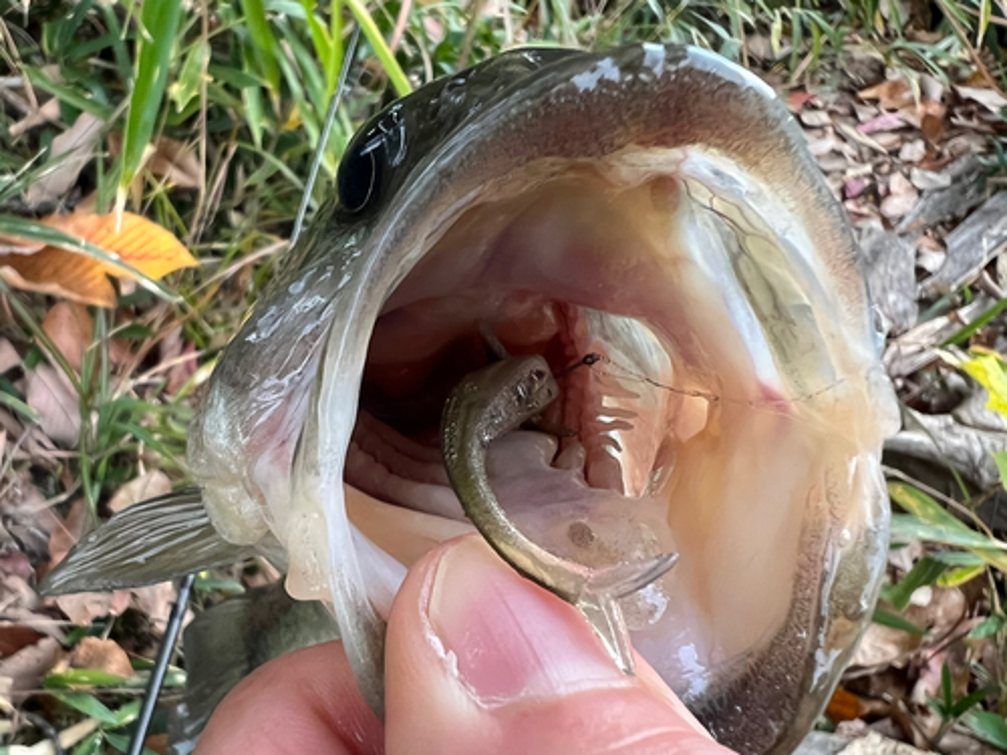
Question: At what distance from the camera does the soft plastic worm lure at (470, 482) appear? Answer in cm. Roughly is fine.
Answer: 11 centimeters, roughly.

